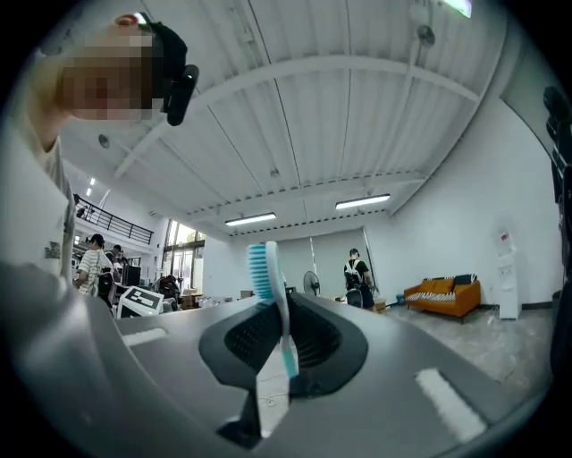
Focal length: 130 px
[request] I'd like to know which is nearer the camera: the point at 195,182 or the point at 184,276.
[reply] point at 195,182
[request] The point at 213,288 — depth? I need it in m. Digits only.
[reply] 4.1
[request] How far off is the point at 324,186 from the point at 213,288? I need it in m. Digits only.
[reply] 4.6
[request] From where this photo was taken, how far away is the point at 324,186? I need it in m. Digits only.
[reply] 2.3
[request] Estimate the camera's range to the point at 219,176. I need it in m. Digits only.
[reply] 1.9
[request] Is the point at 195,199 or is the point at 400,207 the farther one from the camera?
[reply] point at 400,207
